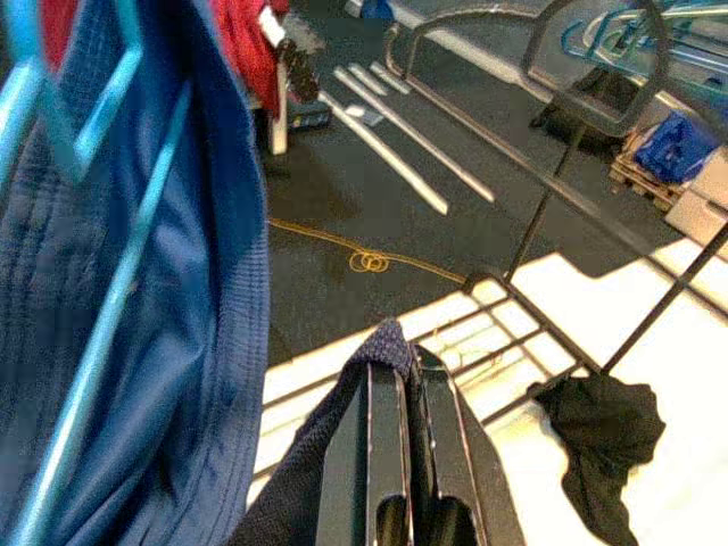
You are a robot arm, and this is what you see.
Tell me how far into the scene the spot at pixel (325, 337) sits, measured from the camera. [centimeters] Just the number.

102.5

Am I right that the spot at pixel (710, 246) is closer to the camera than the black cloth at (602, 427), or not? Answer yes or no.

yes

At what distance from the camera does the spot at pixel (265, 49) appear? [centimeters] Just the number.

112.1

